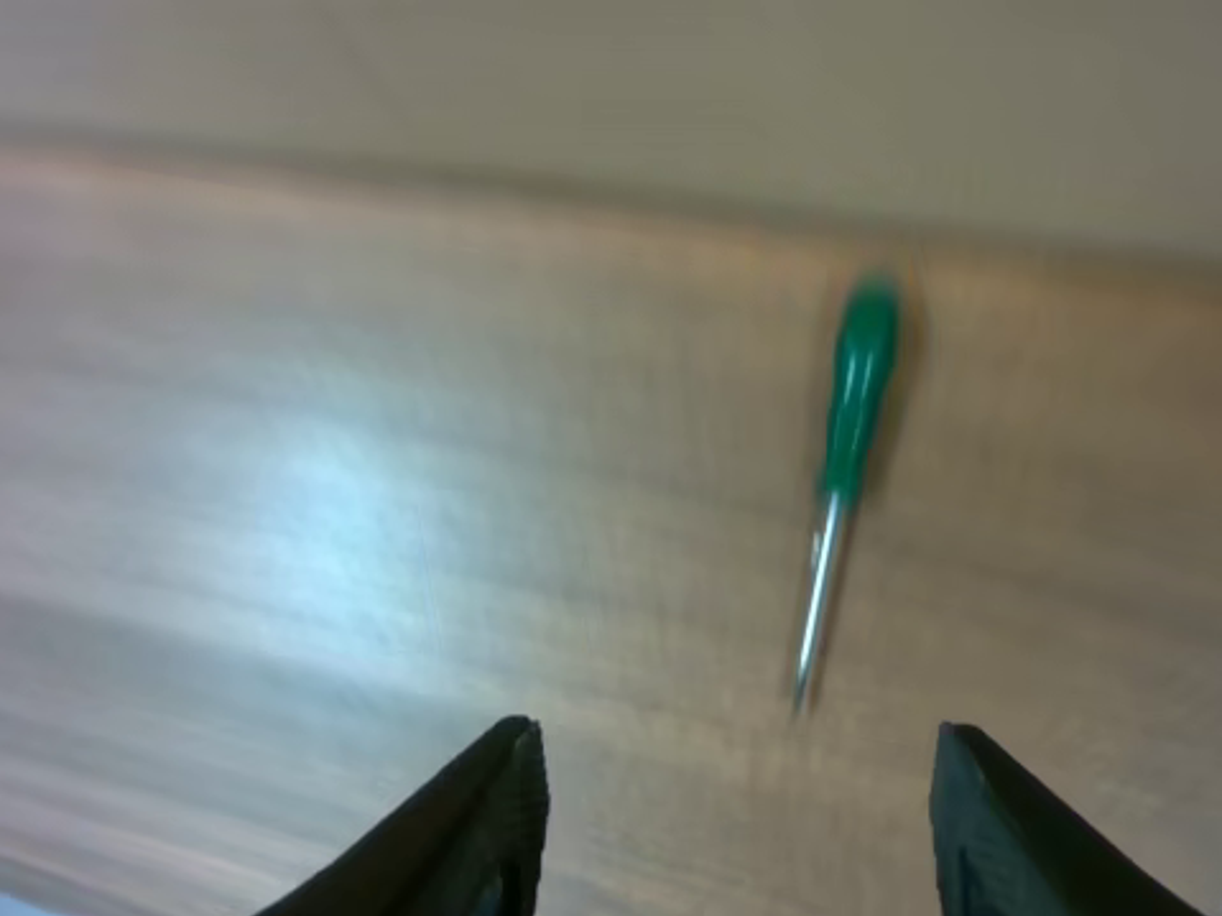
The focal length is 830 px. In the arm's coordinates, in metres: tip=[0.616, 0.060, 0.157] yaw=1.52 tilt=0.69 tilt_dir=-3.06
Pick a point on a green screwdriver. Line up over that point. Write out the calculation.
Green screwdriver: at (866, 343)
Spot straight below the gripper: (798, 704)
Gap right in the image ~ 0.023 m
Gap up in the image ~ 0.109 m
Image right, in the arm's axes = (cos(yaw), sin(yaw)) = (cos(1.52), sin(1.52)) = (0.051, 0.999)
Image up, in the arm's axes = (-sin(yaw), cos(yaw)) = (-0.999, 0.051)
Move = gap right * image right + gap up * image up = 0.023 * (0.051, 0.999) + 0.109 * (-0.999, 0.051) = (-0.108, 0.029) m
New position = tip + move = (0.616, 0.060) + (-0.108, 0.029) = (0.508, 0.089) m
Length of the move = sqrt((-0.108)**2 + 0.029**2) = 0.112 m
Lined up to begin with (within 0.02 m)? 0.112 >= 0.02, so no
